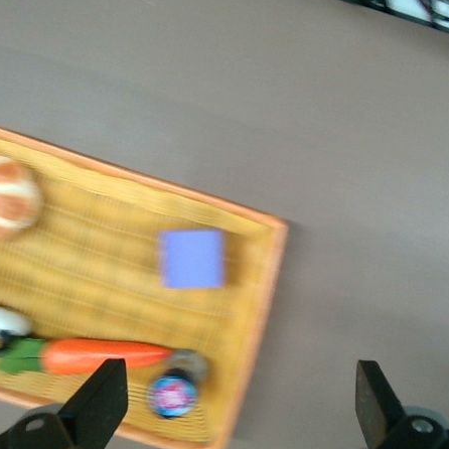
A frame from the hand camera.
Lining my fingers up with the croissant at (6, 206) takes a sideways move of 27 centimeters left.
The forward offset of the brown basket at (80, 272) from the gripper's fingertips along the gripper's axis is 31 centimeters.
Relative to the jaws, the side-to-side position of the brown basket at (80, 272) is 22 centimeters left.
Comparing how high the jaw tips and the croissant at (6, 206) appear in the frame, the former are lower.
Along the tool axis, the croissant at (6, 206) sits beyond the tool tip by 26 centimeters.
